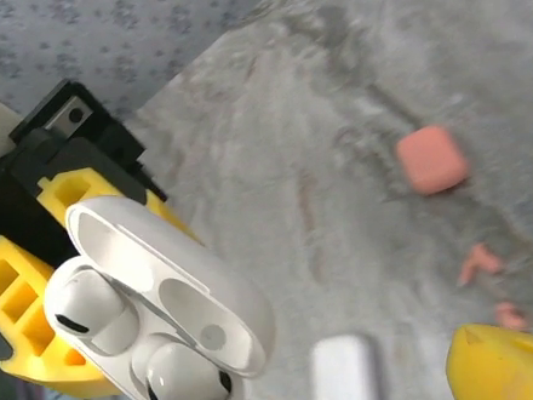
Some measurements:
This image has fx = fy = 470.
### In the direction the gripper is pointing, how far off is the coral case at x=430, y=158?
Roughly 0.281m.

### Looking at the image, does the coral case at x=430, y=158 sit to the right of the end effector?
Yes

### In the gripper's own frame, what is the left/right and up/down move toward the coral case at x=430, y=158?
0.178m right, 0.081m down.

